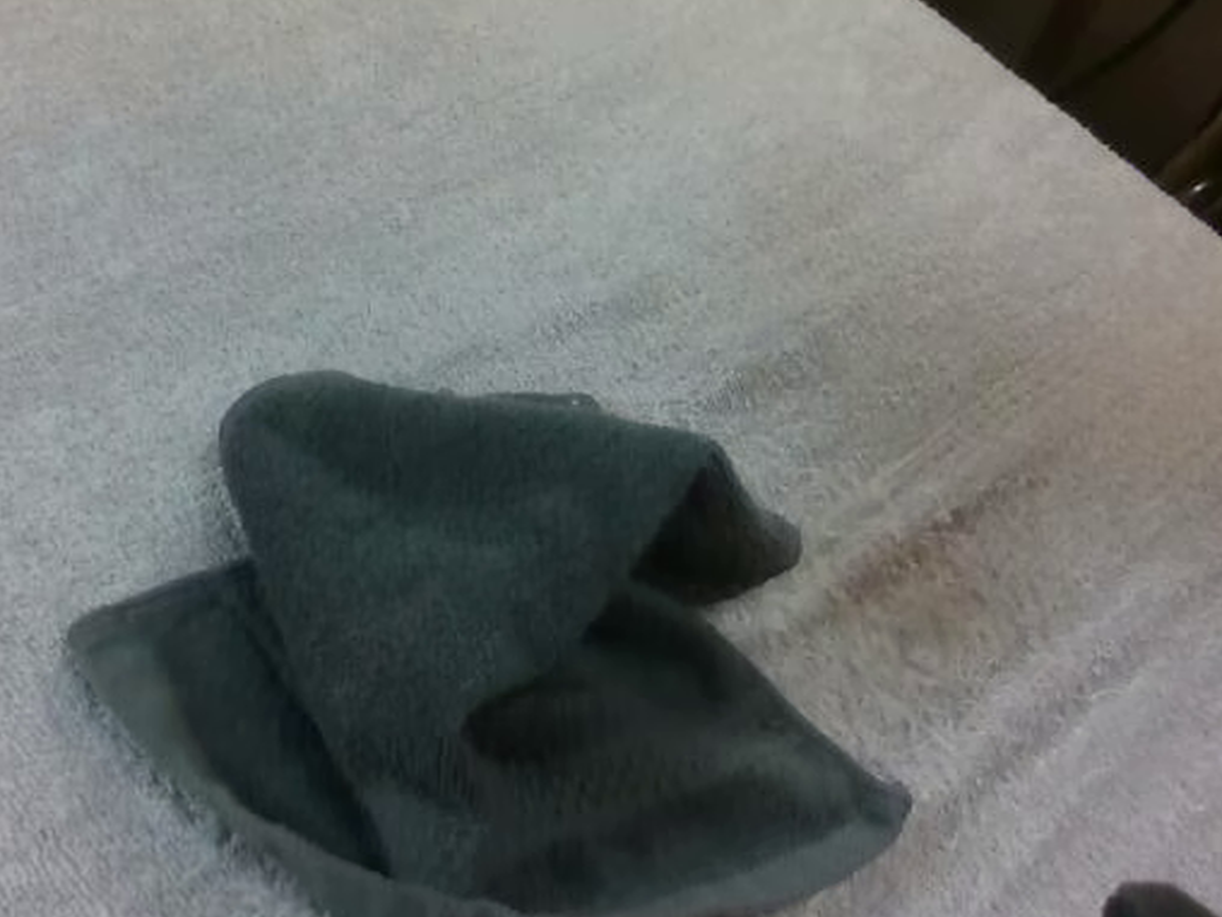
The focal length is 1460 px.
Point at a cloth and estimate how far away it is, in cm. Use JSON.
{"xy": [188, 128], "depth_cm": 45.9}
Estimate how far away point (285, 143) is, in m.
0.465
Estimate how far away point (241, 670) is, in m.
0.345
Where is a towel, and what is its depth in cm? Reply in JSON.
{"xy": [460, 699], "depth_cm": 35.3}
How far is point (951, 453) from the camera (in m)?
0.445
